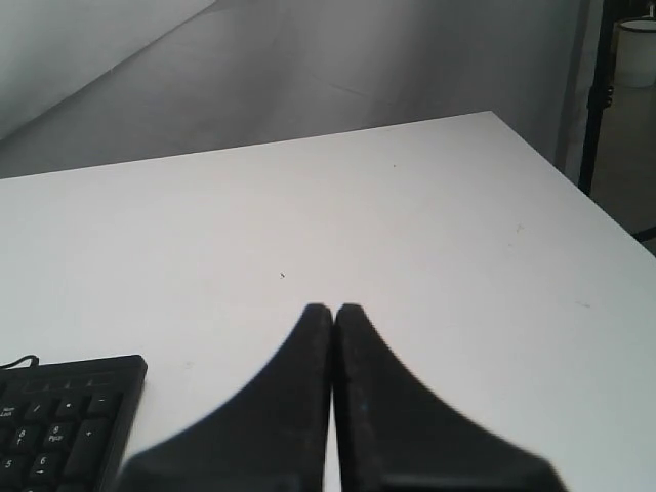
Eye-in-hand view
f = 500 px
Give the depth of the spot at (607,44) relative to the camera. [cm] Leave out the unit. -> 79.8
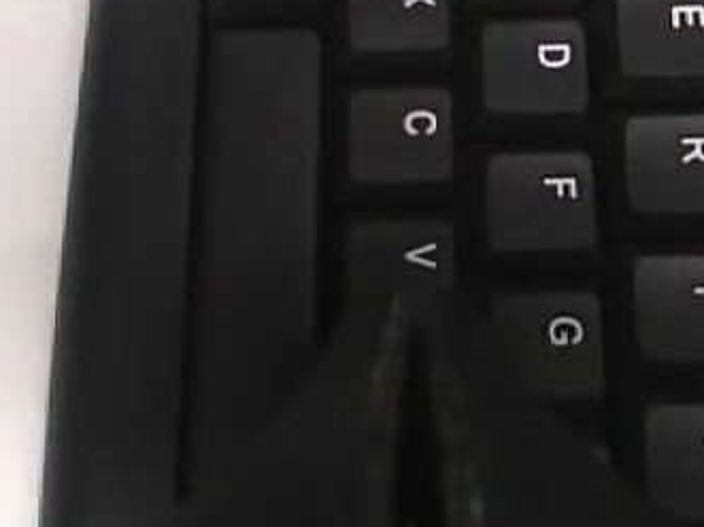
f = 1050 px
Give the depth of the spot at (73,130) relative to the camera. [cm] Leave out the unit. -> 16.9
